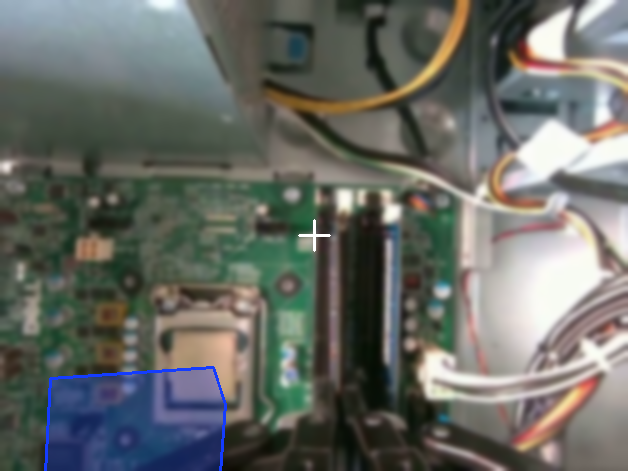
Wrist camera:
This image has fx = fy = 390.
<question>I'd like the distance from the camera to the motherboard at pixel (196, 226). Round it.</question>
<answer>19 centimetres</answer>
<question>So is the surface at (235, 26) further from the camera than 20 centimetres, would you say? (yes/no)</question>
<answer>no</answer>
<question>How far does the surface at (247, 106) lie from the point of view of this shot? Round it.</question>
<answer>12 centimetres</answer>
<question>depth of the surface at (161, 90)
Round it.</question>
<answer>10 centimetres</answer>
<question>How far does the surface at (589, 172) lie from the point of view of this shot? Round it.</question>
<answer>12 centimetres</answer>
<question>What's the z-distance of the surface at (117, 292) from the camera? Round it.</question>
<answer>19 centimetres</answer>
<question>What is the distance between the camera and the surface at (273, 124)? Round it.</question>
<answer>20 centimetres</answer>
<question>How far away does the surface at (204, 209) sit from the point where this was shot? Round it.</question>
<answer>19 centimetres</answer>
